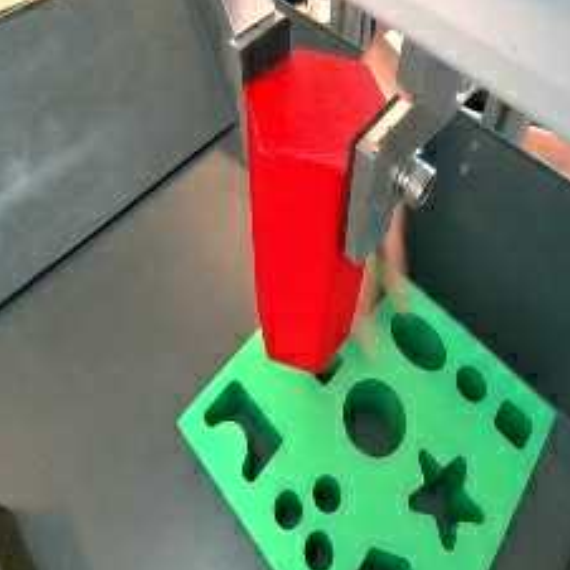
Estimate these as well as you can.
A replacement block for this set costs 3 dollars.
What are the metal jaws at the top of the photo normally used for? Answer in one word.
Gripping
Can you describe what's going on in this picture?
A metal gripper is holding a red six-sided block above a green board. The board has cutouts in various shapes, including a star and several rounded holes. Everything sits over a dark grey surface.
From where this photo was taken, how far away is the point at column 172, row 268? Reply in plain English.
I'd estimate 0.466 m.
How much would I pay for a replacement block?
A replacement block costs 3 dollars.
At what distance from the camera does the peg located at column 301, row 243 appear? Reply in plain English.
It's about 0.132 m away.
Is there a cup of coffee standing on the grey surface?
No, there is no cup of coffee on the grey surface.
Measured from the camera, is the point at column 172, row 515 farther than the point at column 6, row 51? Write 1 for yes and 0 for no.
0
